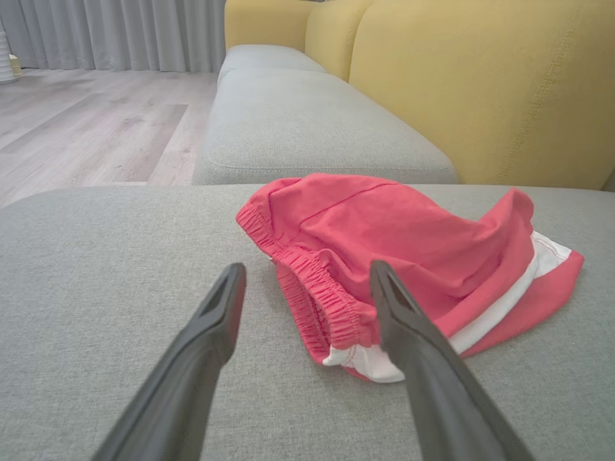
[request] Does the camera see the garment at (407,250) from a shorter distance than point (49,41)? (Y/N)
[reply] Y
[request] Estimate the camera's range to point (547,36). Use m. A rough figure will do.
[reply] 0.54 m
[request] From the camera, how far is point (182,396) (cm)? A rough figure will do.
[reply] 6 cm
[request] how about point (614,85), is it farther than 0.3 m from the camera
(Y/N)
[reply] Y
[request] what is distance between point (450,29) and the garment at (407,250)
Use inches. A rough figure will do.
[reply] 32 in
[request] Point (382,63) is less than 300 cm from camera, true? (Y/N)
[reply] Y
